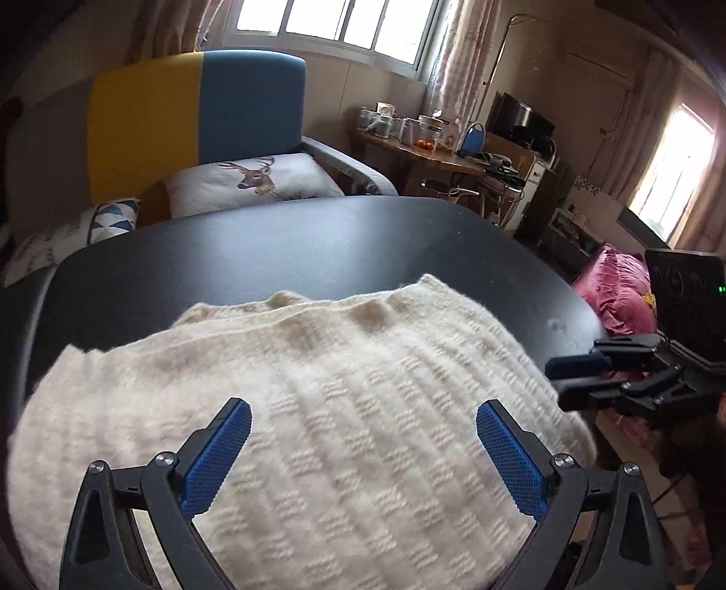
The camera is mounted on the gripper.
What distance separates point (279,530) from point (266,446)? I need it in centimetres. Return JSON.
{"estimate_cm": 5.6}
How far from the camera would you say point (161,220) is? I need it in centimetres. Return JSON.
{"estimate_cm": 64.1}
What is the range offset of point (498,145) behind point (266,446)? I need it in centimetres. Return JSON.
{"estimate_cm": 147.8}
